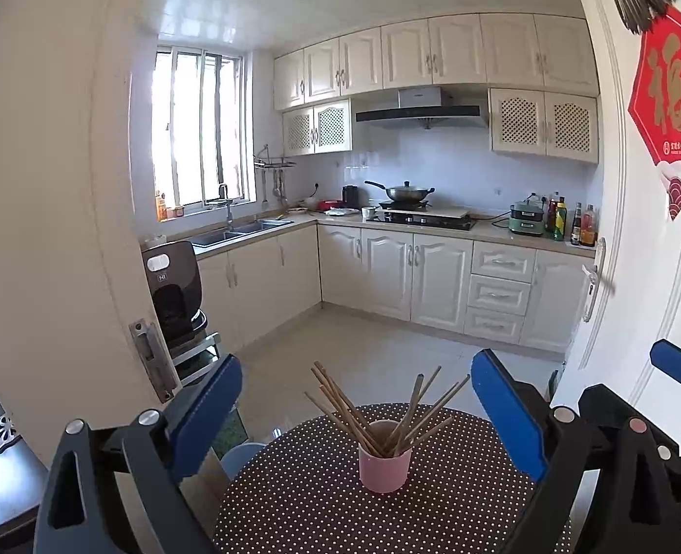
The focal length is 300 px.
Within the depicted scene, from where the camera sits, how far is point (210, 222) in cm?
210.6

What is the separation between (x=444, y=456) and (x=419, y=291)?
5.300 ft

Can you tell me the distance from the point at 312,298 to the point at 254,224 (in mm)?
745

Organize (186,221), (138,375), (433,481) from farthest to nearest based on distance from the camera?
(186,221) > (433,481) > (138,375)

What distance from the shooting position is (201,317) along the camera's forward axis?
959 millimetres

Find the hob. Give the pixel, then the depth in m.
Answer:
(423, 219), 1.960 m

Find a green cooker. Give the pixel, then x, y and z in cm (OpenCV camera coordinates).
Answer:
[526, 217], at (111.8, -35.8, 154.8)

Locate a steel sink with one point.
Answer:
[242,230]

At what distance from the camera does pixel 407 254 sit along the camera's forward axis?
77.56 inches

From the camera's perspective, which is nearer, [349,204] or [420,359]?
[420,359]

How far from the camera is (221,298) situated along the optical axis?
1688 mm

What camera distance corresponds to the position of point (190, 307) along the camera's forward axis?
2.787 ft

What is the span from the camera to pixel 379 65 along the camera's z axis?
1.744 m

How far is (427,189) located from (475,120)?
0.622 meters

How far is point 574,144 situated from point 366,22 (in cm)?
168.0

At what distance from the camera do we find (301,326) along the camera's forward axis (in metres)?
2.247

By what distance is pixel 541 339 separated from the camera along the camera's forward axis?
5.178 feet

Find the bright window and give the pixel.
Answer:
(199, 130)

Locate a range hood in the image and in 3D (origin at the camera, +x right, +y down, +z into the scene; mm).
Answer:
(421, 111), at (503, -1053, 1661)

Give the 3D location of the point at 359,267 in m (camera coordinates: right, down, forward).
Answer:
(0.139, -0.069, 2.229)

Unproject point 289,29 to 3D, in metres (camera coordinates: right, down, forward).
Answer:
(-0.423, -1.880, 1.700)

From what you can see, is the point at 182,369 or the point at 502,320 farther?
the point at 502,320

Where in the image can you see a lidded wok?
[404, 192]
